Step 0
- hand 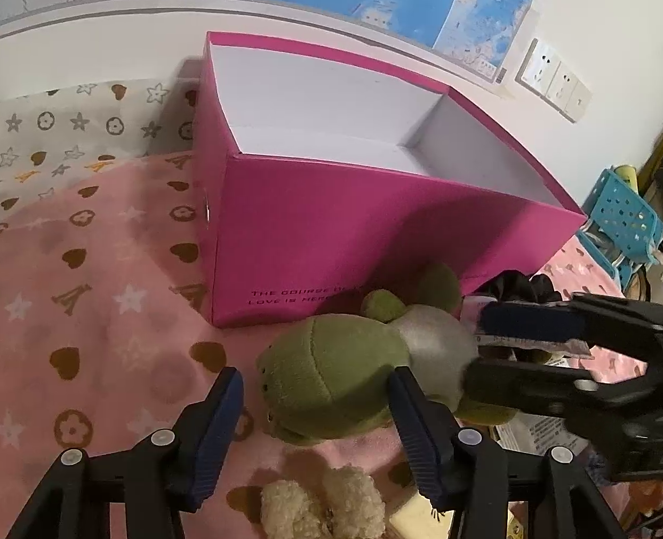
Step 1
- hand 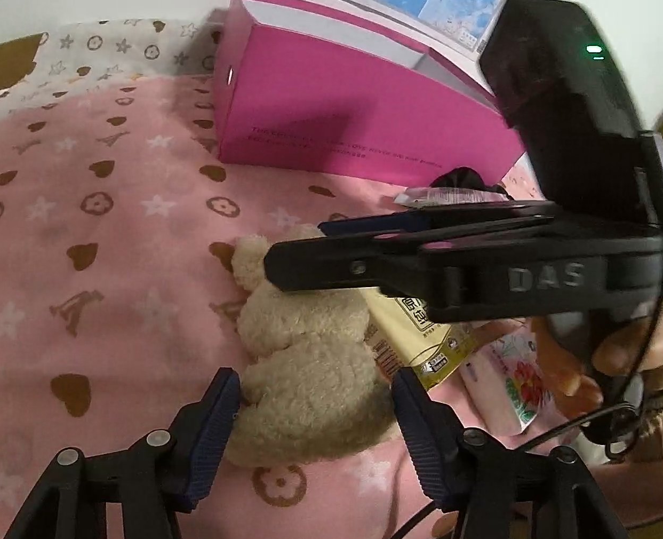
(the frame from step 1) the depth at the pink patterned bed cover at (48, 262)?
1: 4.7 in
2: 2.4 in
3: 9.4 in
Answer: 1
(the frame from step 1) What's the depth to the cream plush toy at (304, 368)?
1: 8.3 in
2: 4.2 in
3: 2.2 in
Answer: 2
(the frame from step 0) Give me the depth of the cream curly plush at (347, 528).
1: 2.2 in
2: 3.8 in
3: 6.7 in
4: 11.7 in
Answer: 2
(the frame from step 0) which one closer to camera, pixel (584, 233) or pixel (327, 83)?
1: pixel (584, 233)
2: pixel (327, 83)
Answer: 2
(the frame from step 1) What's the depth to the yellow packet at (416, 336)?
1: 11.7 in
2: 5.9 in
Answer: 2
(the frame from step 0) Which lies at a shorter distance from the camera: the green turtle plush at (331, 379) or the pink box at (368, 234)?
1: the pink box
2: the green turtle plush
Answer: 2
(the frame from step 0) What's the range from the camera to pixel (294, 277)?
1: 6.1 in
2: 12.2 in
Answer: 1
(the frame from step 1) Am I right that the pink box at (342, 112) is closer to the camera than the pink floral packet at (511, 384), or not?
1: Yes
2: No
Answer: 2
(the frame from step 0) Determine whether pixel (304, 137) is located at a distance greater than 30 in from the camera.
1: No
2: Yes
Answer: 1
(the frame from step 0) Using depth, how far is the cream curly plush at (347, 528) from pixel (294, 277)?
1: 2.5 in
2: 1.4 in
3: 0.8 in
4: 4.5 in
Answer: 4
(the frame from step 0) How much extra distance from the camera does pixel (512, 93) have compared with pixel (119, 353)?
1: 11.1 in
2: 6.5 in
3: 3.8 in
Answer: 1
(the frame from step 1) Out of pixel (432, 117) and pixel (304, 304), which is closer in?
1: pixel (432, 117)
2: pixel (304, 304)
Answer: 2
